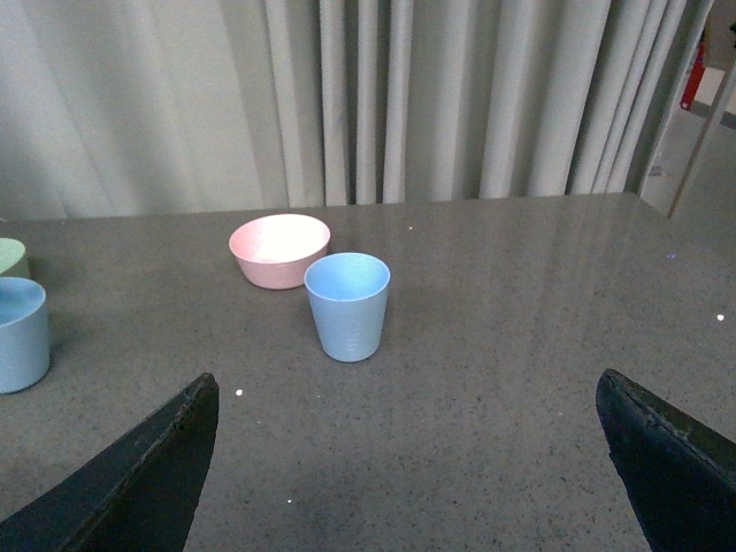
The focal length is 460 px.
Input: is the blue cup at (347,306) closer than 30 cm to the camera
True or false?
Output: false
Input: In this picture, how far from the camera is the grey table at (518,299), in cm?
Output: roughly 51.2 cm
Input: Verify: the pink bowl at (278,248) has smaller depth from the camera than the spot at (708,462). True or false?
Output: false
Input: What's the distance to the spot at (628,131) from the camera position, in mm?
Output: roughly 680 mm
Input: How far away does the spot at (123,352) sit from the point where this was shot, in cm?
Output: roughly 44.9 cm
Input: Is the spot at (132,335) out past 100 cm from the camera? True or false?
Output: false
